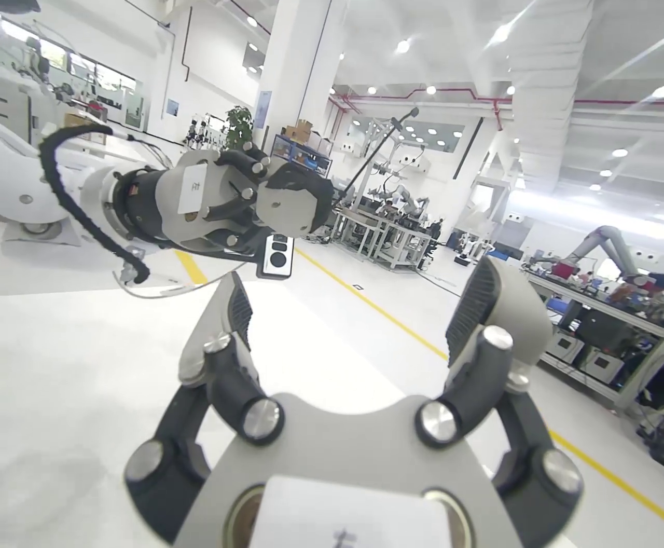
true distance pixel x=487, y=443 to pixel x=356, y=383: 4.4 feet.
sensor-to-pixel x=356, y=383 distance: 1.6 feet.
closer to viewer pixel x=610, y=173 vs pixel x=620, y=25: Pixel x=620, y=25.
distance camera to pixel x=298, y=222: 0.5 feet.
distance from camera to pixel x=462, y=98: 18.5 feet.
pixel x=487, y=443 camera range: 4.2 feet.
